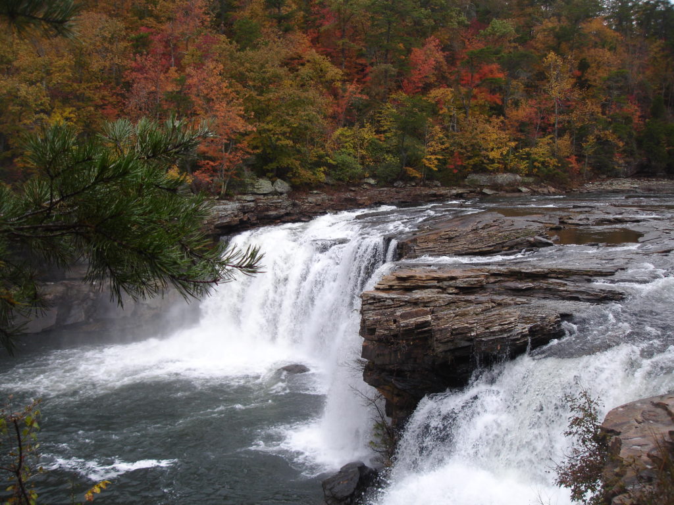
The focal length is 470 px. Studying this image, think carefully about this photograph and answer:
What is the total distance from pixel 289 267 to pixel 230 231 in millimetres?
5247

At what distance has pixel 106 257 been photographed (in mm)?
3223

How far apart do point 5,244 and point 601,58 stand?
38103 mm

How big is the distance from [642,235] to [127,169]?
15594 mm

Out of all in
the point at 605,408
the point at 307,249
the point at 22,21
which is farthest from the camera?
the point at 307,249

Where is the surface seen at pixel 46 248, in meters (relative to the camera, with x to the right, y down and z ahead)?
(-2.22, -0.03, 3.56)

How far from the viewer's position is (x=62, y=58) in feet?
71.9

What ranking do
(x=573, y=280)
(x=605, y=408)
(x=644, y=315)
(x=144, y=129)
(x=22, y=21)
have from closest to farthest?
1. (x=22, y=21)
2. (x=144, y=129)
3. (x=605, y=408)
4. (x=644, y=315)
5. (x=573, y=280)

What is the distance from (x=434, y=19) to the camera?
126ft

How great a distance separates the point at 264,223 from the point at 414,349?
46.4ft

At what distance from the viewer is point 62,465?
9.86 m

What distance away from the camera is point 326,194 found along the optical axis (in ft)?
84.6

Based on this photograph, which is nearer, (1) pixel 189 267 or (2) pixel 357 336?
(1) pixel 189 267

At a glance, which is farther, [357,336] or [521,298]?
[357,336]

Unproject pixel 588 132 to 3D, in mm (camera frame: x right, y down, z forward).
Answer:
(16627, -7933, 30797)

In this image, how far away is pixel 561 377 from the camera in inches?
305

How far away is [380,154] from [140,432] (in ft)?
72.4

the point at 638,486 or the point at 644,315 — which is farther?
the point at 644,315

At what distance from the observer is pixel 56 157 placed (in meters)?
2.97

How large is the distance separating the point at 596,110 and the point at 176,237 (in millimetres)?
33941

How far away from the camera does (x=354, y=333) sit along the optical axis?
41.3ft

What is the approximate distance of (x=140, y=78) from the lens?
77.9 feet

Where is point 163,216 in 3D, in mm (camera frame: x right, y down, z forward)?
(-1181, -249, 3176)
